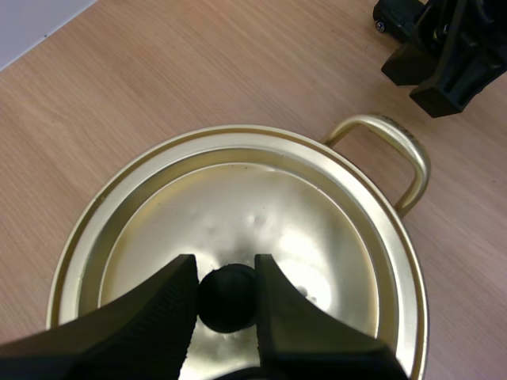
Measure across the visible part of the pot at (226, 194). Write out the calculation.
Actual size ≈ 15.6 cm
Opposite edges: (89, 204), (413, 250)
Size in pixels = √((413 - 89)² + (250 - 204)²) = 327 px
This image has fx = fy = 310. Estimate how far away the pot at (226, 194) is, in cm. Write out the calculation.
Depth = focal length × actual size / size in pixels = 310 × 15.6 / 327 = 14.8 cm
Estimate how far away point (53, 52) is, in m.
0.271
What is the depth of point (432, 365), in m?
0.192
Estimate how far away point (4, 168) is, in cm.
24.2
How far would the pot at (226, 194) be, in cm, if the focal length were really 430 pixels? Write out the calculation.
Depth = focal length × actual size / size in pixels = 430 × 15.6 / 327 = 20.5 cm
